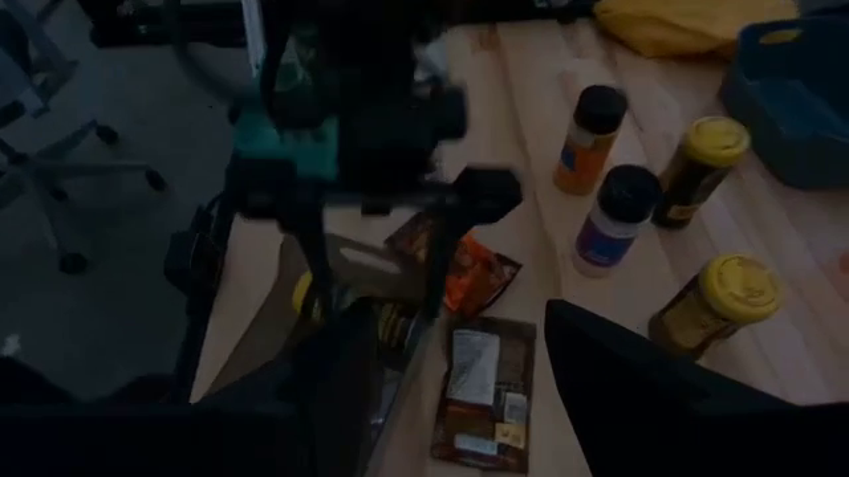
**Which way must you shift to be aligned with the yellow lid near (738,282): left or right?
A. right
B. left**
A. right

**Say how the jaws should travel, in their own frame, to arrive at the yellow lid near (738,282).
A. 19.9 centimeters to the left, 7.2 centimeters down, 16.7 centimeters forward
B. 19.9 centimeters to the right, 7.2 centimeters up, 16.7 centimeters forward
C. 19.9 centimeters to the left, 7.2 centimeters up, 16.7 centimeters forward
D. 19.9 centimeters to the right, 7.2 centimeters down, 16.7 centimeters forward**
D. 19.9 centimeters to the right, 7.2 centimeters down, 16.7 centimeters forward

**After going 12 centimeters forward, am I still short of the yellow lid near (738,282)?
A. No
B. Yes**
B. Yes

